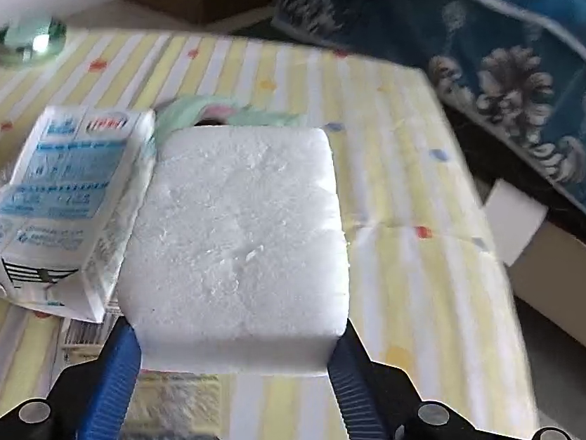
<question>With a depth crop keeping only points closer than some threshold, which of the white foam block at column 239, row 244 or the pale green wrapper could be kept while the other is removed?</question>
<answer>the white foam block</answer>
<question>If a second camera were placed far out along the first camera's view direction, facing back at it, which object would it see as more distant, the white foam block at column 239, row 244 or the pale green wrapper?</question>
<answer>the white foam block</answer>
<question>Which half of the photo could you skip when looking for the pale green wrapper, right or left?</question>
<answer>right</answer>
